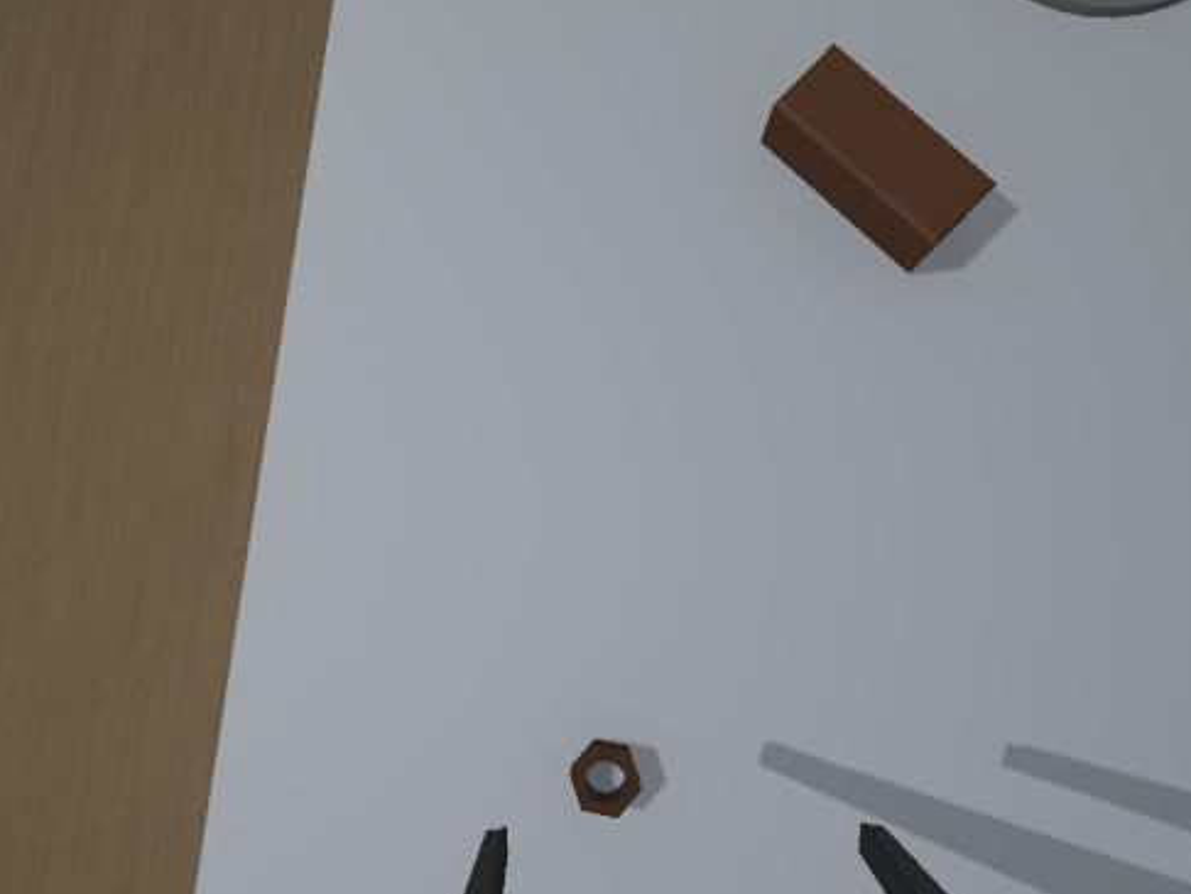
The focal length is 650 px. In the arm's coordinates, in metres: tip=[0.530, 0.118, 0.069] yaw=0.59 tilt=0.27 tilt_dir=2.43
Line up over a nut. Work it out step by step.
Nut: pixel (596, 797)
Going straight down, the gripper lands at: (656, 734)
Offset right in the image ≈ -0.019 m
Offset up in the image ≈ -0.017 m
Image right, in the arm's axes = (cos(yaw), sin(yaw)) = (cos(0.59), sin(0.59)) = (0.831, 0.556)
Image up, in the arm's axes = (-sin(yaw), cos(yaw)) = (-0.556, 0.831)
Move = offset right · image right + offset up · image up = -0.019 · (0.831, 0.556) + (-0.017) · (-0.556, 0.831) = (-0.006, -0.025) m
Target = tip + move = (0.530, 0.118) + (-0.006, -0.025) = (0.524, 0.093) m
Length of the move = √((-0.006)² + (-0.025)²) = 0.026 m
Lined up before moving (within 0.02 m)? 0.026 ≥ 0.02, so no
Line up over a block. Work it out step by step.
Block: pixel (873, 157)
Going straight down, the gripper lands at: (656, 734)
Offset right in the image ≈ 0.063 m
Offset up in the image ≈ 0.175 m
Image right, in the arm's axes = (cos(yaw), sin(yaw)) = (cos(0.59), sin(0.59)) = (0.831, 0.556)
Image up, in the arm's axes = (-sin(yaw), cos(yaw)) = (-0.556, 0.831)
Move = offset right · image right + offset up · image up = 0.063 · (0.831, 0.556) + 0.175 · (-0.556, 0.831) = (-0.045, 0.180) m
Target = tip + move = (0.530, 0.118) + (-0.045, 0.180) = (0.485, 0.298) m
Length of the move = √((-0.045)² + 0.180²) = 0.186 m
Lined up before moving (within 0.02 m)? 0.186 ≥ 0.02, so no
